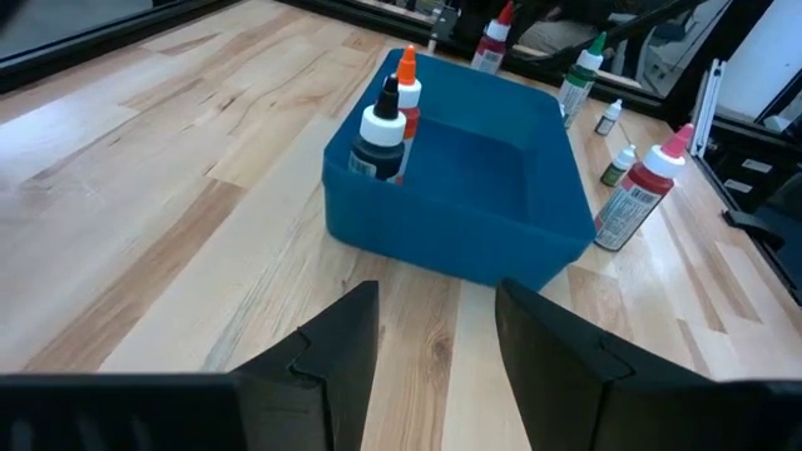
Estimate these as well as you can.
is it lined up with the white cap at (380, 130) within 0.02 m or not no
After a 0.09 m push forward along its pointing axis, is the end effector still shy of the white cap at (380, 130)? yes
